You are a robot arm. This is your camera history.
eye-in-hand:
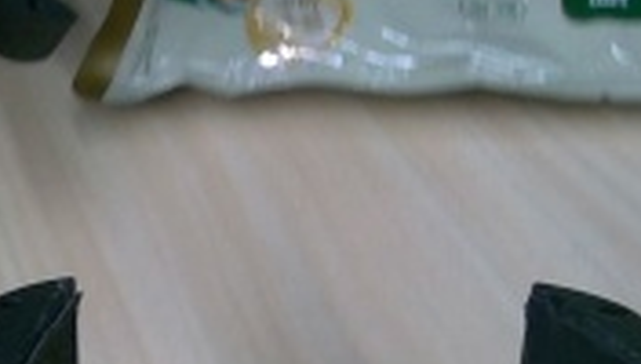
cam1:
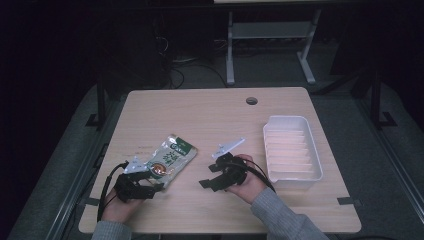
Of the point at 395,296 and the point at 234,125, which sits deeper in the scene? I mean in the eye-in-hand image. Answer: point at 234,125
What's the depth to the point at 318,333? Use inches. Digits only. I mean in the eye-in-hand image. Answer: 7.4
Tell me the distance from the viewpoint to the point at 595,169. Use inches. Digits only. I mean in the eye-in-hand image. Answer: 8.1
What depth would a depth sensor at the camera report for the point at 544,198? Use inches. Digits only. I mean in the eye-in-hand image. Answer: 7.9
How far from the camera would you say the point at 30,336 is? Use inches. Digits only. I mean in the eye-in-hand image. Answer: 3.1
